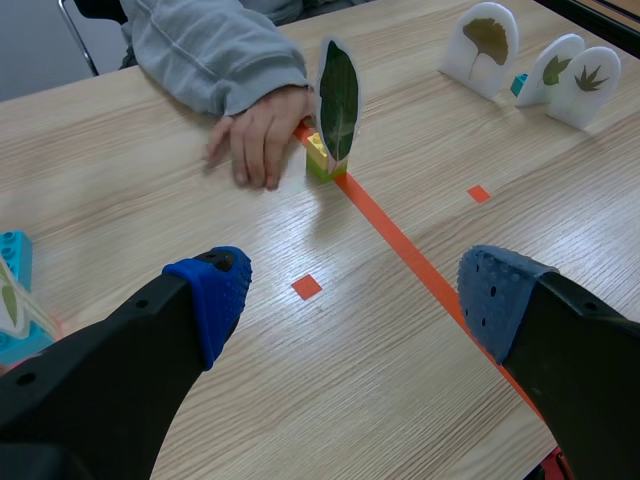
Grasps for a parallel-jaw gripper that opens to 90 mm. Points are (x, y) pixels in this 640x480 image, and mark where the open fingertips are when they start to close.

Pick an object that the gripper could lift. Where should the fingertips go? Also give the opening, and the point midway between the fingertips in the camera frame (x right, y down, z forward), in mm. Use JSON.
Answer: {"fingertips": [[302, 59], [370, 96]], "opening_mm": 71, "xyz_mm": [10, -140, 321]}

